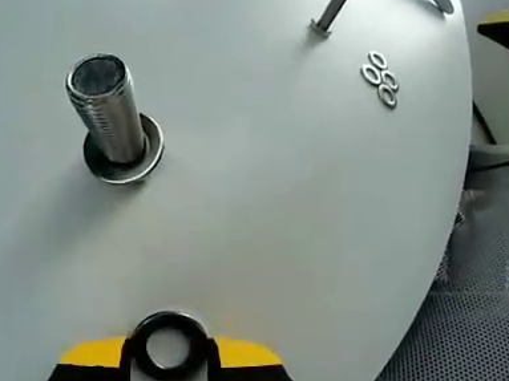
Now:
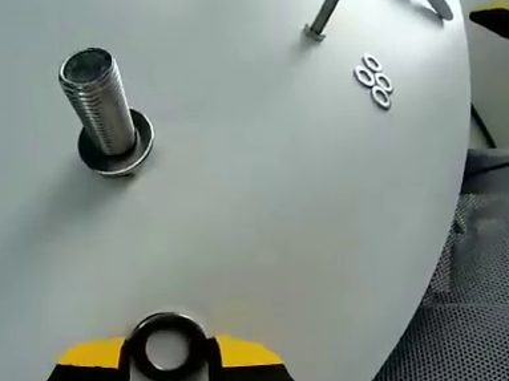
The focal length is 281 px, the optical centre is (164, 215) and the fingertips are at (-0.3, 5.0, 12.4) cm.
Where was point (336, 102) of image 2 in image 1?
[343, 101]
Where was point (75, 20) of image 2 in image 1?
[73, 19]
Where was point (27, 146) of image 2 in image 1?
[27, 151]
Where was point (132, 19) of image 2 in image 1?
[132, 16]
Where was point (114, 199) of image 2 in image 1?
[122, 206]
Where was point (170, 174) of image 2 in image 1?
[179, 178]
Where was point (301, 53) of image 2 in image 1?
[307, 51]
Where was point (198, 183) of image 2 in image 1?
[209, 189]
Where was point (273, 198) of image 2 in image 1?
[282, 202]
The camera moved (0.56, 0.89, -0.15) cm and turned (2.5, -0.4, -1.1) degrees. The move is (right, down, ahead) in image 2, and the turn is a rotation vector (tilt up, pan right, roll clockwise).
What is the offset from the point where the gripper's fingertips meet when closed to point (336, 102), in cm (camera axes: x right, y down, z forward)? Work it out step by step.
Match in image 1: (343, 101)
Lens distortion: large, but it mostly cancels out here
Without the rotation = (343, 101) rotated by (-2.5, 0.4, 1.1) degrees = (345, 118)
Shift in y = 118 - 102 = 16 px
Pixels from centre = 118 - 215 = -97 px
Depth = (focal length * move down - pixels from centre * move ahead) / shift = (281 * 0.89 - (-97) * (-0.15)) / 16 = (250.09 - 14.55) / 16 = 235.54 / 16 = 14.7 cm
Right of the camera: about 11.1 cm
Down from the camera: about -7.3 cm
From the fingertips = (right, down, depth) - fingertips = (11.1, -7.3, 14.7) - (-0.3, 5.0, 12.4) = (11.4, -12.3, 2.3) cm
Between the fingers? no
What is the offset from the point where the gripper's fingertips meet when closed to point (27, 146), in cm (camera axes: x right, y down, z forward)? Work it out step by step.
Match in image 1: (27, 151)
Lens distortion: too large to triangulate
Depth by eye: about 14.5 cm
Right of the camera: about -8.0 cm
Down from the camera: about -4.0 cm
From the fingertips = (right, down, depth) - fingertips = (-8.0, -4.0, 14.5) - (-0.3, 5.0, 12.4) = (-7.7, -9.0, 2.1) cm
Between the fingers? no
